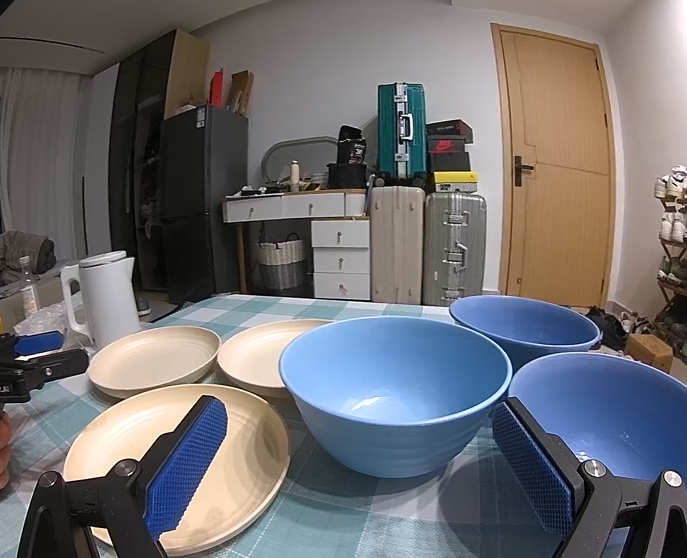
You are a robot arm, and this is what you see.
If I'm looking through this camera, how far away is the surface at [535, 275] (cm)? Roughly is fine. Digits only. 250
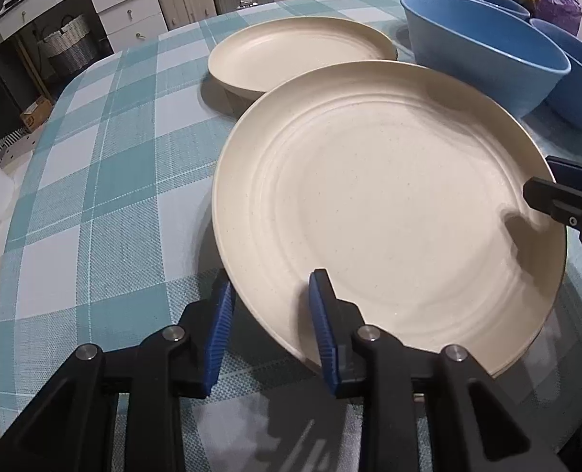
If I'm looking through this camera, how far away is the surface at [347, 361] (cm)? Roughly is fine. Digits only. 7
